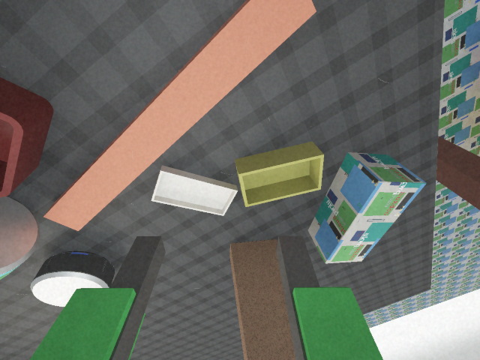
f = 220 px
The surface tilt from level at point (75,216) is 0°.
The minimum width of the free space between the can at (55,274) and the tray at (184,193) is 12.8 cm.
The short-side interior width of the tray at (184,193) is 3.8 cm.
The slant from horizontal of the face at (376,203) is 0°.
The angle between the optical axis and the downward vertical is 38°.
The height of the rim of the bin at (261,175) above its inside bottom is 2.5 cm.
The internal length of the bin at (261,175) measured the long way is 8.1 cm.
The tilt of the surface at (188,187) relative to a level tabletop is 0°.
